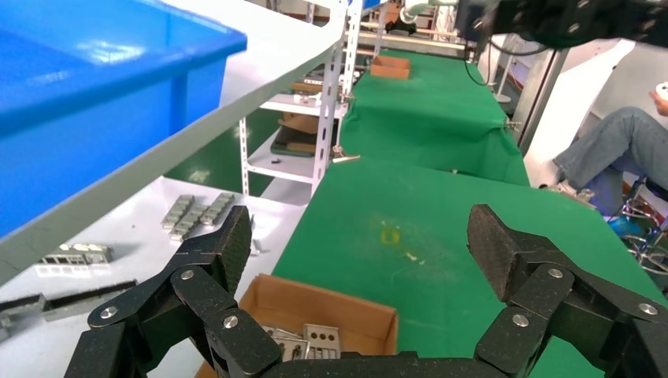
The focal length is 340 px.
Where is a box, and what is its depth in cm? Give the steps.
Position in the image: (388, 67)
Edges: (372, 65), (409, 69)
Size in pixels = sqrt((409 - 372)^2 + (69 - 65)^2) = 37 px
True size ≈ 17.3 cm
Distance from the camera = focal length * true size / size in pixels = 340 * 17.3 / 37 = 159.0 cm
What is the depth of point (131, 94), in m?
0.18
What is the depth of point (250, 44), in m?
0.49
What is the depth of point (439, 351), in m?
0.42
